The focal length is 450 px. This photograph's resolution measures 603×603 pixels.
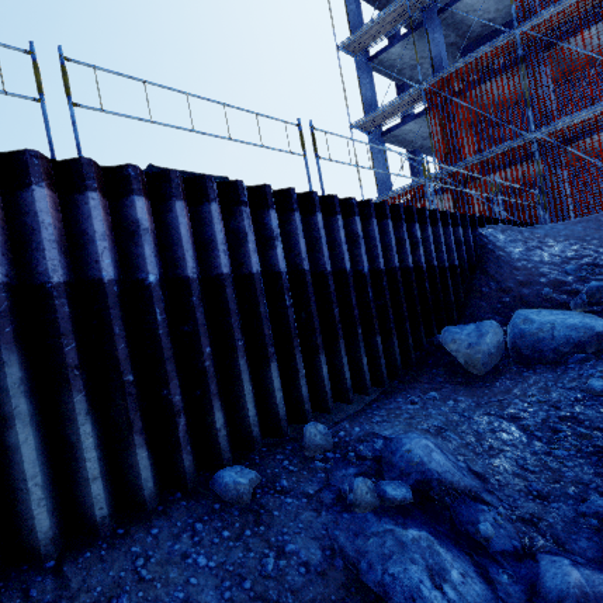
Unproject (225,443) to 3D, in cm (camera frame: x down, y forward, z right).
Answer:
(169, 512, -91)

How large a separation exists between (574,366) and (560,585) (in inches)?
171

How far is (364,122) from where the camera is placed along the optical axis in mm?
24166

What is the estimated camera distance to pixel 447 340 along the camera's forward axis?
7.63m

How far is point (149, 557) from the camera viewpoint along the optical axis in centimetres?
378

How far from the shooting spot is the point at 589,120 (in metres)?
18.2

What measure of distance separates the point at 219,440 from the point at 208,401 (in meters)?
0.48

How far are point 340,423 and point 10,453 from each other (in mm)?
3802

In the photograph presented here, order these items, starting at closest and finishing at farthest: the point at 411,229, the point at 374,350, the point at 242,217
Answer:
the point at 242,217 < the point at 374,350 < the point at 411,229

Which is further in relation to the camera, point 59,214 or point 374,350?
point 374,350

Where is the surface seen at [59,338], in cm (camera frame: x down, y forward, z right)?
(35, 408, -226)

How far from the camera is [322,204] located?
7481mm

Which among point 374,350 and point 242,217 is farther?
point 374,350

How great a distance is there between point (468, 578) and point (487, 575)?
261 millimetres

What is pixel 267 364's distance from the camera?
19.2 ft

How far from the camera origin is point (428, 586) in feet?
11.5

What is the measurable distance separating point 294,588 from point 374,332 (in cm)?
471

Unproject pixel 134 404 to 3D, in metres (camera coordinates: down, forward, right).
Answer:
(1.06, 4.44, -1.72)

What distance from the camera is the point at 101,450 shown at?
4.19 metres

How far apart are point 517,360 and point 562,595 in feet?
16.1

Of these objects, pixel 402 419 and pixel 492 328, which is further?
pixel 492 328

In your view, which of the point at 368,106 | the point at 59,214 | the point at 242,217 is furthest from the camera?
the point at 368,106

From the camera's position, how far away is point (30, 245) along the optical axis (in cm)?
413
